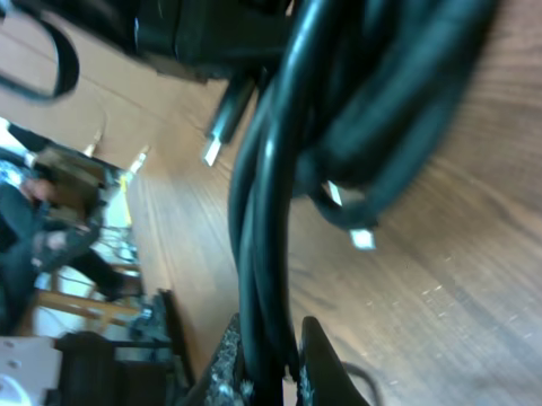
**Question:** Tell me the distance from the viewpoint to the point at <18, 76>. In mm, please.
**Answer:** I'd say 688 mm.

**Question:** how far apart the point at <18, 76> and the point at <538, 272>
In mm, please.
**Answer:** Looks like 832 mm.

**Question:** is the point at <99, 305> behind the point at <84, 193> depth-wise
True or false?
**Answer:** False

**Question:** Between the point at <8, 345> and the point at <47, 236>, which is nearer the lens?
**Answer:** That would be the point at <8, 345>.

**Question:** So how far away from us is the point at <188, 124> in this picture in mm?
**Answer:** Approximately 739 mm.

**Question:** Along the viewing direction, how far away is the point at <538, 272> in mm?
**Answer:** Approximately 230 mm.

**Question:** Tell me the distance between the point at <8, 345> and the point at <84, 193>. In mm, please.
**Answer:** About 3512 mm.

